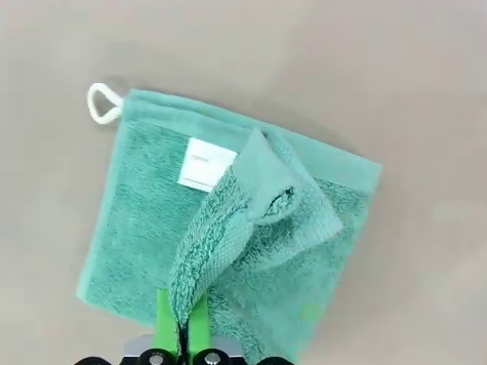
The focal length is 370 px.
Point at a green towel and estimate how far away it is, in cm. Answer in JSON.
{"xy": [236, 241], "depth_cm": 13.5}
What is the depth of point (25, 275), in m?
0.301
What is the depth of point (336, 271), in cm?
24.9
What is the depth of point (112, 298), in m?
0.288
